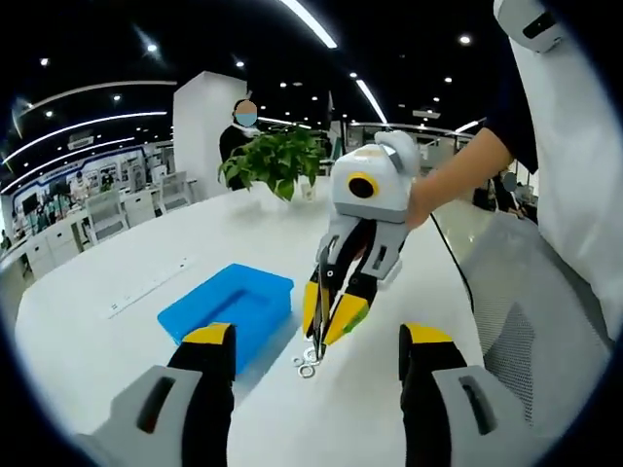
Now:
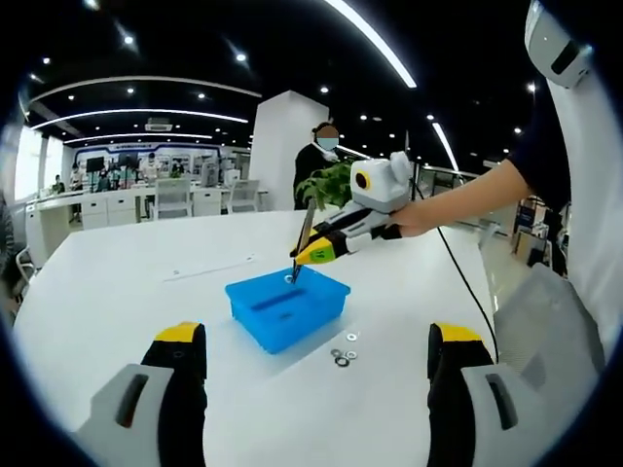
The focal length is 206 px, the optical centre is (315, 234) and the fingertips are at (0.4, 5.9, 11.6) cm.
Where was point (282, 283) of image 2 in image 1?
[219, 290]
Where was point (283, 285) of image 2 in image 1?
[220, 292]
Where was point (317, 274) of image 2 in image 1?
[253, 271]
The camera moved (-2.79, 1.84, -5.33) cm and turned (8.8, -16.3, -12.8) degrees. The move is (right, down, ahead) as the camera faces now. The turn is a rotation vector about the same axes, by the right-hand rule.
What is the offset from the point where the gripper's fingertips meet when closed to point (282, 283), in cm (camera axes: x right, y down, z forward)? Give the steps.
Match in image 1: (219, 290)
Lens distortion: small
Corrected for the turn = (219, 290) rotated by (-8.8, 16.3, 12.8) degrees = (268, 303)
Shift in y = 303 - 283 = 20 px
Pixels from centre = 303 - 234 = 69 px
Depth = (focal length × move down - pixels from centre × move ahead) / shift = (206 × 1.84 - 69 × (-5.33)) / 20 = (379.04 - (-367.77)) / 20 = 746.81 / 20 = 37.3 cm
Right of the camera ≈ -6.1 cm
Down from the camera ≈ 9.1 cm
From the fingertips = (right, down, depth) - fingertips = (-6.1, 9.1, 37.3) - (0.4, 5.9, 11.6) = (-6.5, 3.2, 25.7) cm
Is that point where the fingertips would close? no
